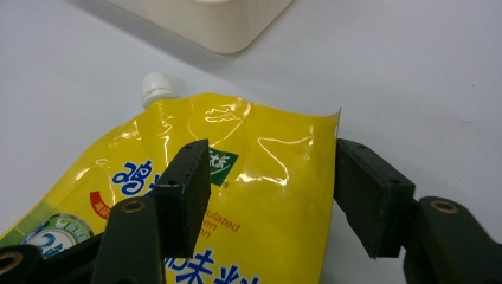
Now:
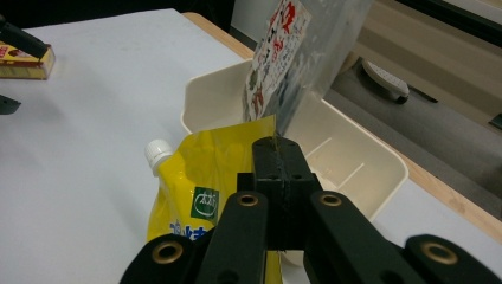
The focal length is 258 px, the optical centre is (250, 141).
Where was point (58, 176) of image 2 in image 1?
out of view
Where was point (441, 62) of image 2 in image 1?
out of view
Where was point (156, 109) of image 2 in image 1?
out of view
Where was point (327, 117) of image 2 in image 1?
out of view
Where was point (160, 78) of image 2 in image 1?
out of view
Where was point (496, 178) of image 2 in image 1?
out of view
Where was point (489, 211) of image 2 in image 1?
out of view
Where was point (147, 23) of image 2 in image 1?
out of view
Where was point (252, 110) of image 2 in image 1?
out of view
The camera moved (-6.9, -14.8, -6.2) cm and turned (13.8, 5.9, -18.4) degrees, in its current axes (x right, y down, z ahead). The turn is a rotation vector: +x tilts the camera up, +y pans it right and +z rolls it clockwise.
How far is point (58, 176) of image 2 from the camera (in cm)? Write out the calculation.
Match in image 1: out of view, so can't triangulate
Depth: about 27.6 cm
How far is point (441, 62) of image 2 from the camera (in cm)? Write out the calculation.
Match in image 1: out of view, so can't triangulate
Depth: about 110.9 cm
